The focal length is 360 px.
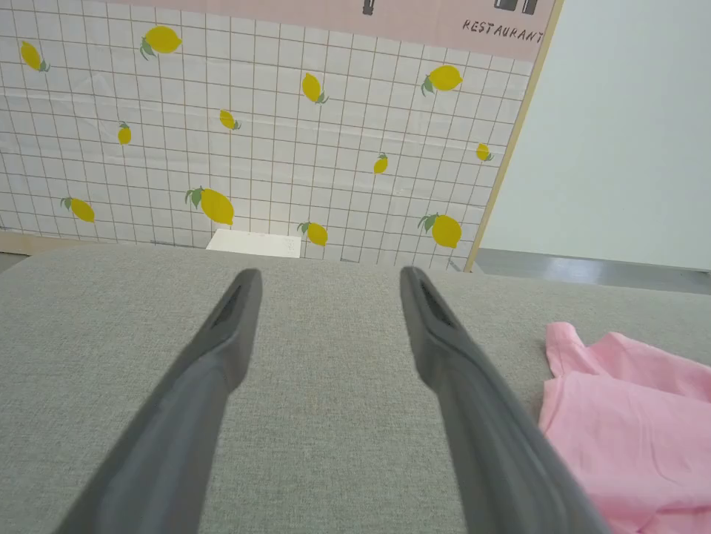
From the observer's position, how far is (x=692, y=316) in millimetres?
454

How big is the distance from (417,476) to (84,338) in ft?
0.840

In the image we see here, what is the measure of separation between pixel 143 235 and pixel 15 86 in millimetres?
416

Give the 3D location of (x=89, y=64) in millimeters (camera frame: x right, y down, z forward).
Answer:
(-553, -424, 668)

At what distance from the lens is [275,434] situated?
0.218 metres

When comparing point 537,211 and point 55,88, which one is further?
point 537,211

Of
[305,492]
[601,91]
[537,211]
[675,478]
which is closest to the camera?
[305,492]

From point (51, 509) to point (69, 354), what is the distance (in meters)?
0.115

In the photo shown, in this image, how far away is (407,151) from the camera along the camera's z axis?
0.848 meters

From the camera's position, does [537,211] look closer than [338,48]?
No

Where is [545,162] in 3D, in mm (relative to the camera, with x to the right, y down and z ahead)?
(539, -300, 1073)

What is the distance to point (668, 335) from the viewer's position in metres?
0.399

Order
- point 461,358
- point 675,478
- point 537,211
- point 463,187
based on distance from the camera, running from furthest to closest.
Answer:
point 537,211
point 463,187
point 675,478
point 461,358

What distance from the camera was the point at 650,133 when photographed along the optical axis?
1.060 meters

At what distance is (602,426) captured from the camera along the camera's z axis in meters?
0.240

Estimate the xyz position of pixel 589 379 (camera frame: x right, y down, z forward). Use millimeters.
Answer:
(165, 79, 272)

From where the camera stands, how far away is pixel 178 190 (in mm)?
832

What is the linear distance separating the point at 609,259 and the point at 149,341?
143.9cm

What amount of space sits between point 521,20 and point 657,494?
0.839 meters

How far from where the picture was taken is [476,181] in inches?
35.56

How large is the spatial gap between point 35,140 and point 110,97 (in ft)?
0.725

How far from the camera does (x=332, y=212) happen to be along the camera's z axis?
906 mm

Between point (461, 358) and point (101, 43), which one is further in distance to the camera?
point (101, 43)
